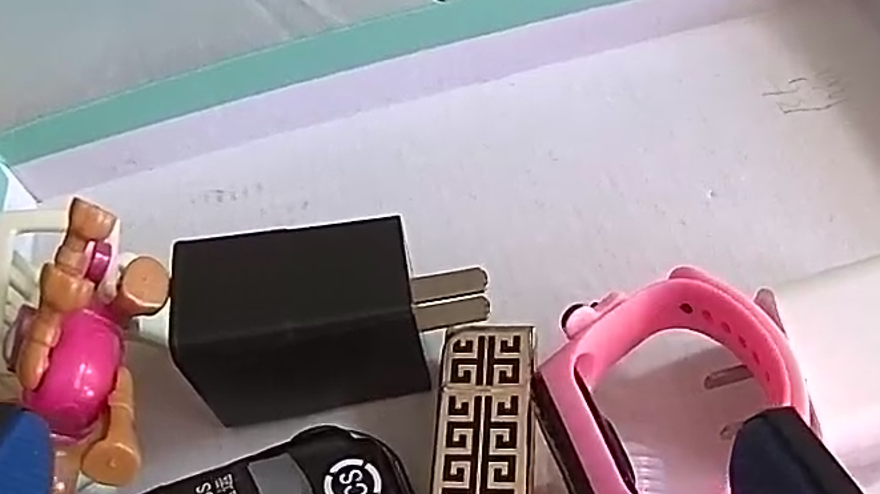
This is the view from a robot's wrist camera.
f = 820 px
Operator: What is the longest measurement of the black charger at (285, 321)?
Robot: It's 70 mm long.
